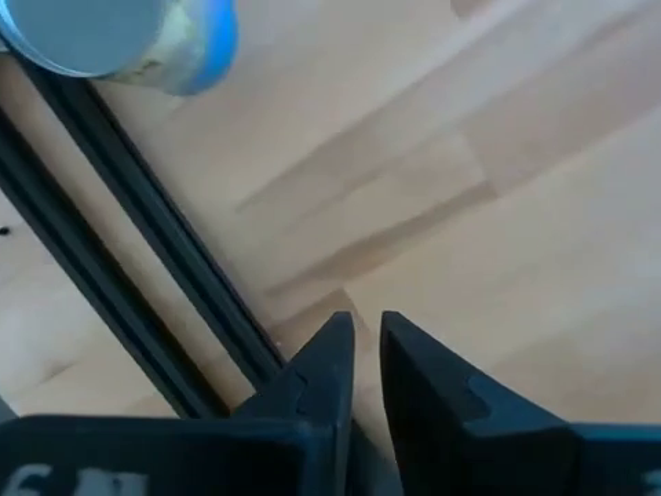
> For the surface at (222, 404) and the surface at (411, 476), whose distance to the camera is larger?
the surface at (222, 404)
> What's the spatial distance between the surface at (222, 404) and the surface at (197, 120), in inches?
approximately 7.2 inches
> Which lies at the greater depth: the surface at (42, 394) or the surface at (197, 120)?
the surface at (42, 394)
> What is the depth value of the surface at (562, 292), in inches?
approximately 10.8 inches
> What depth would a depth sensor at the camera report for the surface at (515, 352), in inches?
approximately 11.2 inches
> What's the range from the camera to the surface at (590, 280), in inches?
approximately 10.7 inches
